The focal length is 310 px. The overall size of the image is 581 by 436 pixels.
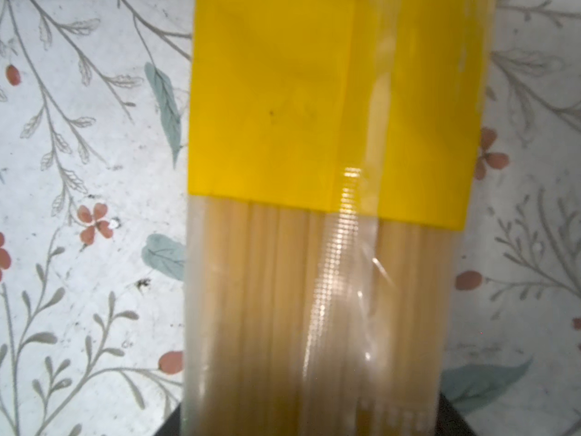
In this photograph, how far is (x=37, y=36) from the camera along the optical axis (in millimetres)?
122

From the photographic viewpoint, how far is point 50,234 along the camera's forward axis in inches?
4.80

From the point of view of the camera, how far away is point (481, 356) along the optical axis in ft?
0.294

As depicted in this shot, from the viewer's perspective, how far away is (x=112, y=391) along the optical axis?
0.384ft

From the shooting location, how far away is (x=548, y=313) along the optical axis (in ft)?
0.279

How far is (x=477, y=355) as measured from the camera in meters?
0.090

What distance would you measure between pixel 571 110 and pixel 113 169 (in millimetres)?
149

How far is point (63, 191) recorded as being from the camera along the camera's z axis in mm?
120

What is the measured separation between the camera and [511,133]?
86 millimetres

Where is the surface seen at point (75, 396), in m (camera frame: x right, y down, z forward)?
(-0.077, 0.060, 0.121)

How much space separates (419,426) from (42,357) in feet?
0.434

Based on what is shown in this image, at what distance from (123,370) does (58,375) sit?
0.027 metres

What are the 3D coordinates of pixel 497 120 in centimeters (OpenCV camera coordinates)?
(6.2, -2.7, 8.7)

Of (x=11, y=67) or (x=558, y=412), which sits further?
(x=11, y=67)

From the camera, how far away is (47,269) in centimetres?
12.3

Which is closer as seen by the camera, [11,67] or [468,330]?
[468,330]

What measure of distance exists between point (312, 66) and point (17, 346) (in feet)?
0.470

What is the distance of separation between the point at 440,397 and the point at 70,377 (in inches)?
4.96

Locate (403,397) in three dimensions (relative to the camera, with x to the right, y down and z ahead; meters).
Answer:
(0.024, 0.036, 0.065)
